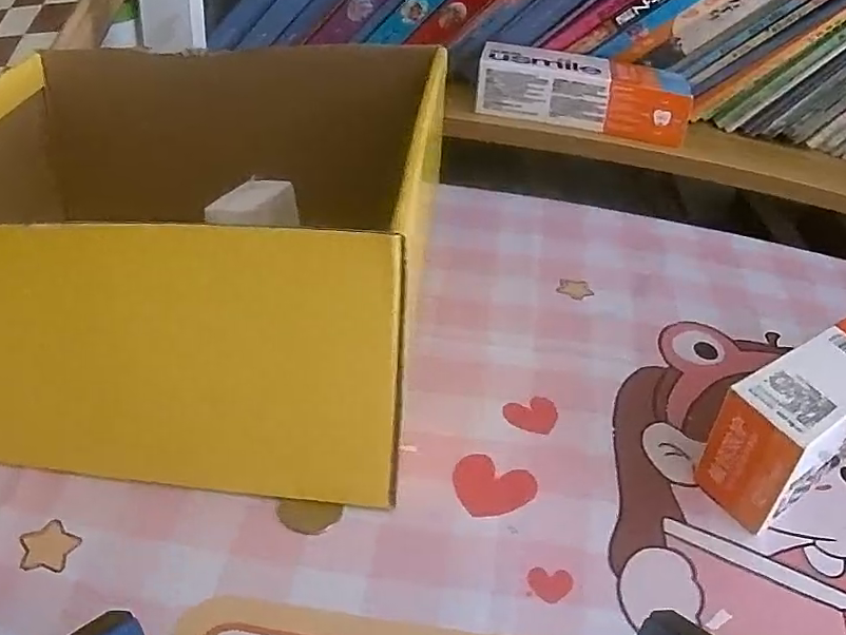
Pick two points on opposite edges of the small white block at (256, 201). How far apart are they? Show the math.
Physical span ~ 4.0 cm
Edge pixels: (215, 200), (296, 203)
Span in the image = sqrt((296 - 215)**2 + (203 - 200)**2) = 81 px
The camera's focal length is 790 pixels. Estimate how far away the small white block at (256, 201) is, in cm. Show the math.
Depth = focal length * physical span / span in the image = 790 * 4.0 / 81 = 39.0 cm
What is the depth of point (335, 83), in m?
0.387
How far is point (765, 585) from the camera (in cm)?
27.8
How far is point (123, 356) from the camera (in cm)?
26.0
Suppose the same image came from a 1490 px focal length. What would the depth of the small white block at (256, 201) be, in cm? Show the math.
Depth = focal length * physical span / span in the image = 1490 * 4.0 / 81 = 73.6 cm
